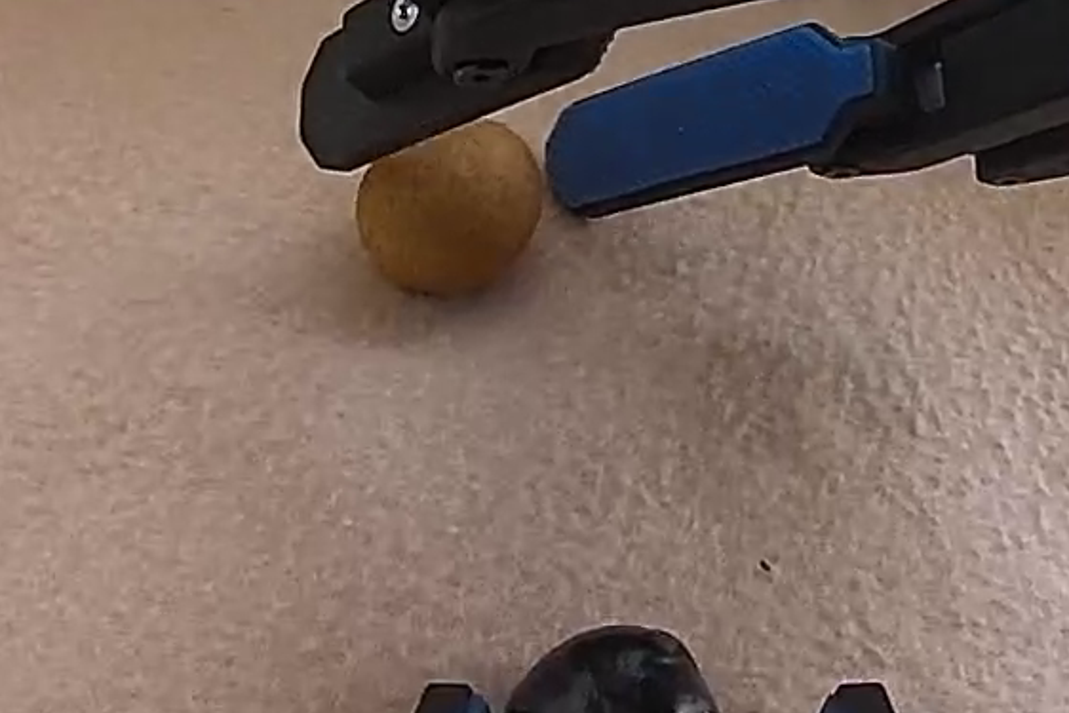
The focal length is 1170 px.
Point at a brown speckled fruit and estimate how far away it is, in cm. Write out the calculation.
Pixel: (442, 213)
Edges: (366, 249), (542, 181)
Apparent span = sqrt((542 - 366)^2 + (249 - 181)^2) = 189 px
True span ≈ 2.7 cm
Depth = focal length * true span / apparent span = 1170 * 2.7 / 189 = 16.7 cm
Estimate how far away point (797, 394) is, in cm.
17.2
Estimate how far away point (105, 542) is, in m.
0.128
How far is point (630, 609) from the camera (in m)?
0.143
